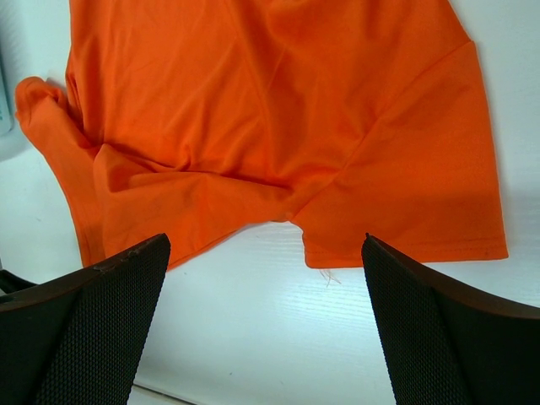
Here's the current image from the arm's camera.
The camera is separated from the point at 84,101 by 40.8 cm.
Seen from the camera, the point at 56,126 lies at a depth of 41.3 cm.
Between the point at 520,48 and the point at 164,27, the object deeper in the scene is the point at 164,27.
